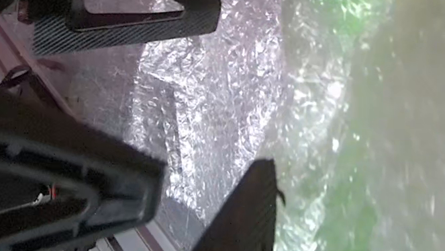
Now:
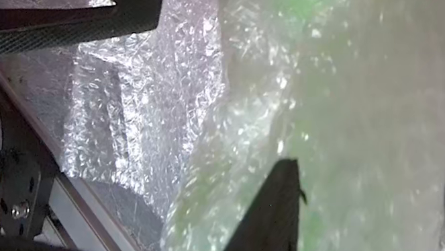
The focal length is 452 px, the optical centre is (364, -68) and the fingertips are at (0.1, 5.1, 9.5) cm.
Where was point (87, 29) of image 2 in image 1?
[160, 28]
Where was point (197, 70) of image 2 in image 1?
[249, 89]
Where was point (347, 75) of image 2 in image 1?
[392, 83]
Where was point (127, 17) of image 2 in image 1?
[193, 20]
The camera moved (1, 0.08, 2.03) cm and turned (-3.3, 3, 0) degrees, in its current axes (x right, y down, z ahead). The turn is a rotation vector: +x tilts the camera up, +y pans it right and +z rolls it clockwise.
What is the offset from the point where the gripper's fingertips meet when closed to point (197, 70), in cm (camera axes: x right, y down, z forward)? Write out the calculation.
Same point in image 1: (249, 89)
Lens distortion: small
With the camera's turn undone = (249, 89) rotated by (3.3, -3, 0) degrees = (226, 62)
Parallax in x = 226 - 197 = 29 px
Pixels from centre = 226 - 364 = -138 px
Depth = (focal length * move right - pixels from centre * move ahead) / parallax = (452 * 1 - (-138) * 2.03) / 29 = (452 - (-280.14)) / 29 = 732.14 / 29 = 25.2 cm
Right of the camera ≈ -9.3 cm
Down from the camera ≈ 7.1 cm
From the fingertips = (right, down, depth) - fingertips = (-9.3, 7.1, 25.2) - (0.1, 5.1, 9.5) = (-9.4, 2.0, 15.7) cm
Would closing now pinch that exact spot? no
